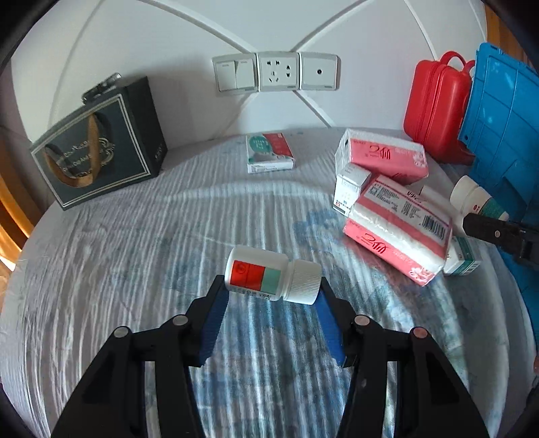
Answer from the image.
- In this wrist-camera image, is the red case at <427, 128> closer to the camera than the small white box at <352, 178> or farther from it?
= farther
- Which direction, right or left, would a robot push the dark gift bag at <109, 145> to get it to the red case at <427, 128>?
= right
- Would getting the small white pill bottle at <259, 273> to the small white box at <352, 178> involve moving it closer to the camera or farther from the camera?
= farther
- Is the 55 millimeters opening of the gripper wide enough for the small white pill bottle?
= yes
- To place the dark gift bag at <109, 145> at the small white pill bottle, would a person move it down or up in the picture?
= down
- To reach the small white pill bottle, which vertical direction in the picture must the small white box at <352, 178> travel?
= down
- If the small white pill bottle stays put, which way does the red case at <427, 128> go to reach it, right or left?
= left
